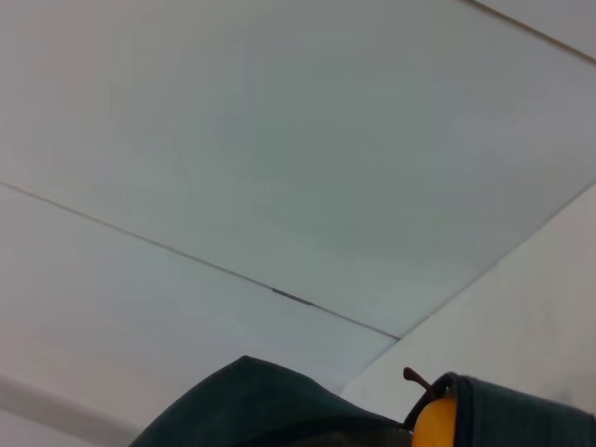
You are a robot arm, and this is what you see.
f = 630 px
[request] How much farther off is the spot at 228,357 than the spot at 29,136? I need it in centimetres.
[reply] About 27.5 cm.
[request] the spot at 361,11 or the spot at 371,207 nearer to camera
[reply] The spot at 361,11.
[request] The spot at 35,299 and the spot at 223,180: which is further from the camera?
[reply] The spot at 35,299.
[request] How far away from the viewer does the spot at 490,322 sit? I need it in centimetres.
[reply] About 47.5 cm.
